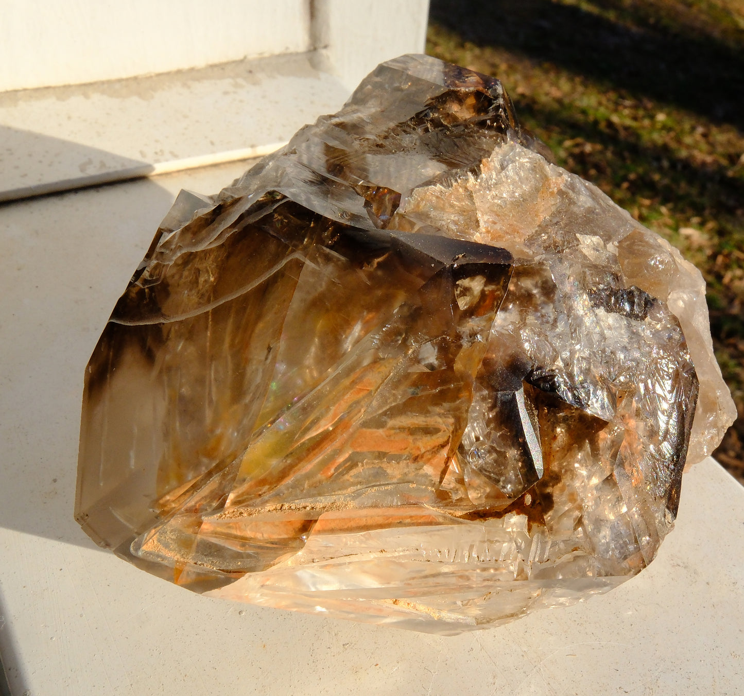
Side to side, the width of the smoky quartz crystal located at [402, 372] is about 0.145 m.
